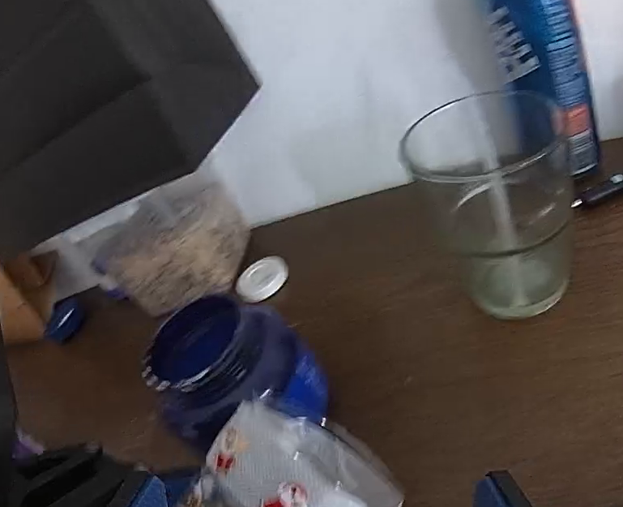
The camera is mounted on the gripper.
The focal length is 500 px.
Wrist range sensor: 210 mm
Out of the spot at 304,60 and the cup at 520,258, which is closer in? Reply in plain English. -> The cup at 520,258 is closest.
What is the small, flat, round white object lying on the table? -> It looks like a lid.
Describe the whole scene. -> A dark brown wooden table stands against a pale wall. On it are a clear drinking glass, an open dark blue jar, a tall blue container and a clear bag of something light brown. A see-through plastic wrapper with red markings is near the bottom, and a large black shape blocks the upper left.
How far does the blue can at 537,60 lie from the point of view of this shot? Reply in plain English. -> I'd say 0.278 meters.
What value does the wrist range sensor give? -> The wrist range sensor reads 210 mm.
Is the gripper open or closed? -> The gripper is open.
